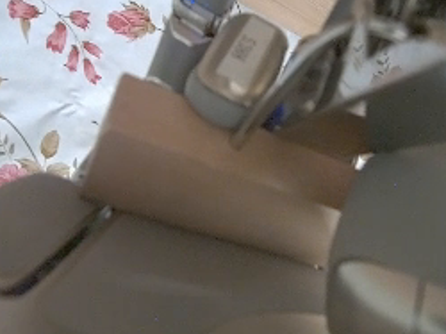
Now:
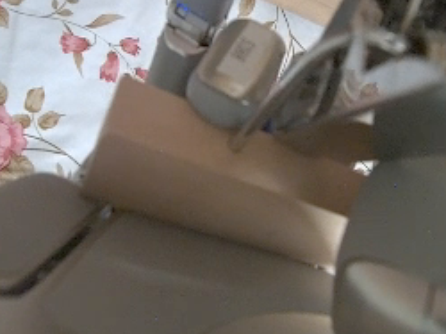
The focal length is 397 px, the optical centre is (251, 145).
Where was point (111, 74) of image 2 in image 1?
[58, 44]
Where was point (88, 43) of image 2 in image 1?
[37, 11]
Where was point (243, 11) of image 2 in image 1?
hidden
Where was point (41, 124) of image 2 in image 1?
out of view
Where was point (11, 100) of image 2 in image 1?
out of view
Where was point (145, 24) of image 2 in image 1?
out of view
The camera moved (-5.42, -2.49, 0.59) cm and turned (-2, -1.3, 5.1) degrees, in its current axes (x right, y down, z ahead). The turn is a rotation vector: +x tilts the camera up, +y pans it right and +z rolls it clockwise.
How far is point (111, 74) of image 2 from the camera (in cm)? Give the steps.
Same point in image 1: (58, 44)
Lens distortion: small, but non-square pixels can throw off triangulation
Depth ≈ 39.8 cm
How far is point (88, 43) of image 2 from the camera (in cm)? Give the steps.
Same point in image 1: (37, 11)
Lens distortion: small, but non-square pixels can throw off triangulation
Depth ≈ 38.7 cm
